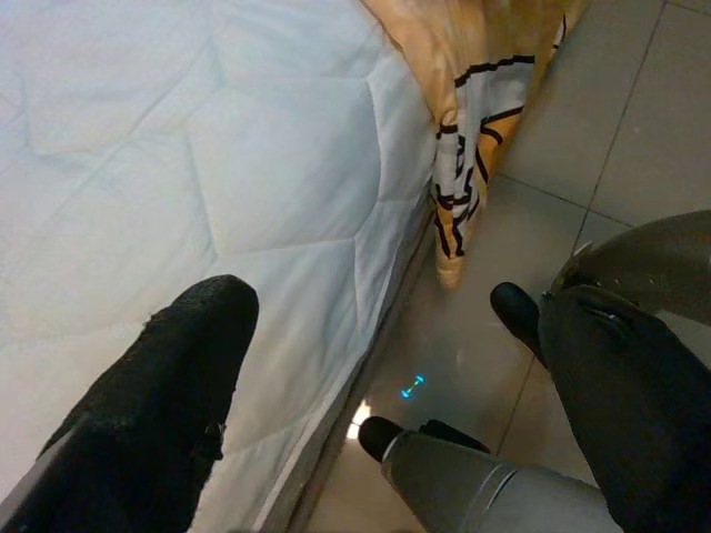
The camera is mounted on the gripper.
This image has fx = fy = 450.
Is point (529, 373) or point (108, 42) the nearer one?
point (108, 42)

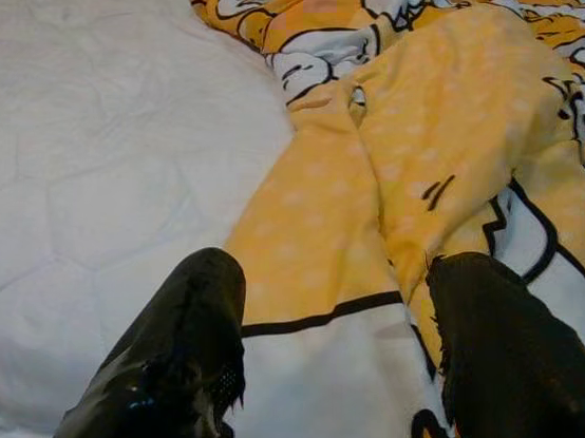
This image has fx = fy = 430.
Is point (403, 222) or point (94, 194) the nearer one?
point (403, 222)

